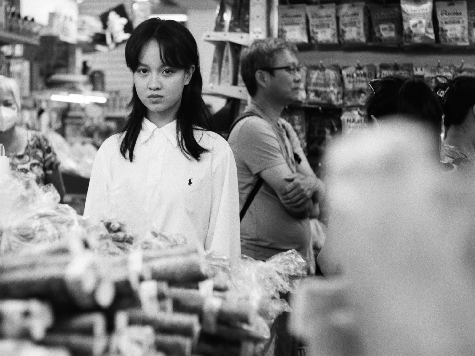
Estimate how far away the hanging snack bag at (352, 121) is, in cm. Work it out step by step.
Edge pixels: (347, 107), (347, 133)
Real size ≈ 15.9 cm
Apparent size = 133 - 107 = 26 px
Focal length ≈ 640 px
Depth = focal length × real size / apparent size = 640 × 15.9 / 26 = 391.4 cm
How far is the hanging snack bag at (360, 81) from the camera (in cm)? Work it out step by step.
Edge pixels: (357, 63), (357, 105)
Real size ≈ 25.7 cm
Apparent size = 105 - 63 = 42 px
Depth = focal length × real size / apparent size = 640 × 25.7 / 42 = 391.6 cm
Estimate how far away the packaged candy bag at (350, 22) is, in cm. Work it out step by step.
Edge pixels: (352, 2), (352, 44)
Real size ≈ 25.4 cm
Apparent size = 44 - 2 = 42 px
Depth = focal length × real size / apparent size = 640 × 25.4 / 42 = 387.0 cm
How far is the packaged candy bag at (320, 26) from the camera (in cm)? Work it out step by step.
Edge pixels: (322, 4), (322, 43)
Real size ≈ 24.5 cm
Apparent size = 43 - 4 = 39 px
Depth = focal length × real size / apparent size = 640 × 24.5 / 39 = 402.1 cm
